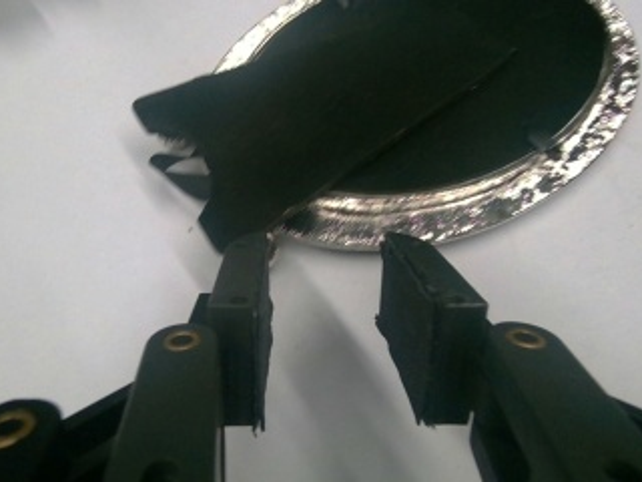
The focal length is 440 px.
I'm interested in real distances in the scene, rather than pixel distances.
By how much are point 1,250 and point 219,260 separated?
7.1 centimetres

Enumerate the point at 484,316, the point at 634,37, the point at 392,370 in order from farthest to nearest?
the point at 634,37
the point at 392,370
the point at 484,316

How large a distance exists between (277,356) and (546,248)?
0.090 metres

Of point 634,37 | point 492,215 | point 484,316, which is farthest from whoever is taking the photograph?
point 634,37

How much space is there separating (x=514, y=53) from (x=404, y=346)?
13.7cm

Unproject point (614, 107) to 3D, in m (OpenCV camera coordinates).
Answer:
(0.105, -0.048, 0.163)

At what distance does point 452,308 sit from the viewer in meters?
0.072

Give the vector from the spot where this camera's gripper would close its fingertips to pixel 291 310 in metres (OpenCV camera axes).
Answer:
(-0.009, 0.014, 0.016)

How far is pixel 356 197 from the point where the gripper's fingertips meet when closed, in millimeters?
38

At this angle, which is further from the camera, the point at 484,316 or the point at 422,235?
the point at 422,235

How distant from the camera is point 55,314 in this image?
0.407 feet

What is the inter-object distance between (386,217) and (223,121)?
0.061 m

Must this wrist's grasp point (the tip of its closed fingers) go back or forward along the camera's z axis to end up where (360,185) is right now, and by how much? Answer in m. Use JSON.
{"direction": "forward", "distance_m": 0.031}

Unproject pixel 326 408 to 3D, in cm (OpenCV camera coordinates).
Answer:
(0.1, 4.5, 11.7)

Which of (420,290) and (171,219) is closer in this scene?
(420,290)

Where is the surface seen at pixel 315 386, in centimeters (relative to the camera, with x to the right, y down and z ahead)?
(-0.2, 4.0, 12.0)

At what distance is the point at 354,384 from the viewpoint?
120 millimetres

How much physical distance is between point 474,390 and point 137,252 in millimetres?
105

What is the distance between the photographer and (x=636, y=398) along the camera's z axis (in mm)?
123

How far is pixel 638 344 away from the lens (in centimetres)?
13.0

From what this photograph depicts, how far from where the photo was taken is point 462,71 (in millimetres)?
160

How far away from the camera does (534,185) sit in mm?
149

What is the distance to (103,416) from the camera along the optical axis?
2.30 inches

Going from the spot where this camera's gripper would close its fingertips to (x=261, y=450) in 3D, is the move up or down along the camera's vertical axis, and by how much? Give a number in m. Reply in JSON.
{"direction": "down", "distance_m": 0.048}

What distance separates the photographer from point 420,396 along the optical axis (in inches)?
3.08

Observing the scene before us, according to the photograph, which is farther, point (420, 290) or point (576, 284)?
point (576, 284)
